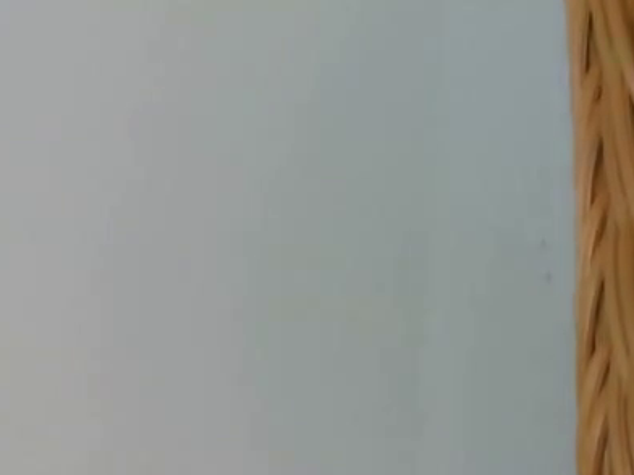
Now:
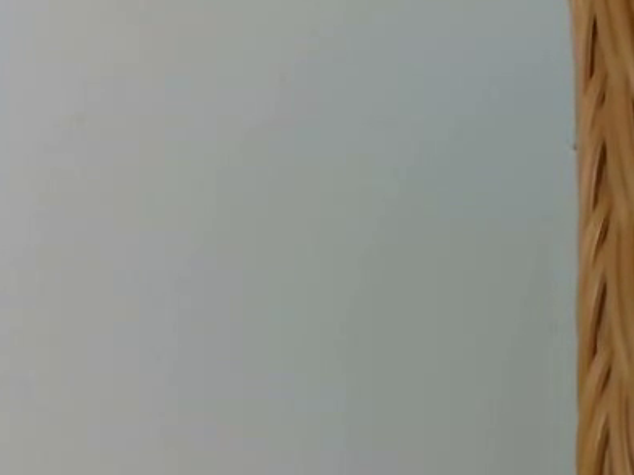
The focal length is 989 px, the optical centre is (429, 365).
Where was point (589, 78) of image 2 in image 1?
moved
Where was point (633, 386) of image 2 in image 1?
moved
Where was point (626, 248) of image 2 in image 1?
moved
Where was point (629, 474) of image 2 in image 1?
moved
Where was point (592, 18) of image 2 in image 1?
moved
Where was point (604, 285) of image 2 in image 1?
moved
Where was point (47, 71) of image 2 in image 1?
out of view
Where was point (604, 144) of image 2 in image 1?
moved
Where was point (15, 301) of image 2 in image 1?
out of view
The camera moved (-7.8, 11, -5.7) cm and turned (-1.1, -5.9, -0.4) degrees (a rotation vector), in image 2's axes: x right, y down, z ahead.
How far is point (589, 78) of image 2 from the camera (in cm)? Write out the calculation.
Match in image 1: it moved, so can't triangulate
Depth: about 14.2 cm
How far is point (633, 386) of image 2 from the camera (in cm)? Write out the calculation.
Match in image 1: it moved, so can't triangulate
Depth: about 12.7 cm
